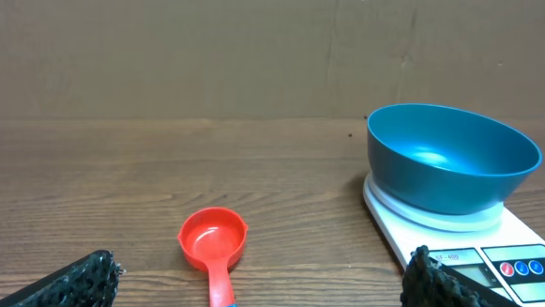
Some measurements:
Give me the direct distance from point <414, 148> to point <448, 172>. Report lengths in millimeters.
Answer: ~145 millimeters.
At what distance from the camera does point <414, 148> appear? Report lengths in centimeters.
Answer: ~40.7 centimeters.
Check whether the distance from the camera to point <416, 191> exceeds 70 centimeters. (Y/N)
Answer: N.
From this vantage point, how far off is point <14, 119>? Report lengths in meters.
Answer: ~0.572 meters.
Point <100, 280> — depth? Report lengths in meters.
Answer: ~0.085 meters.
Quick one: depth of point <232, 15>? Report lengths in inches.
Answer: ~20.4 inches.
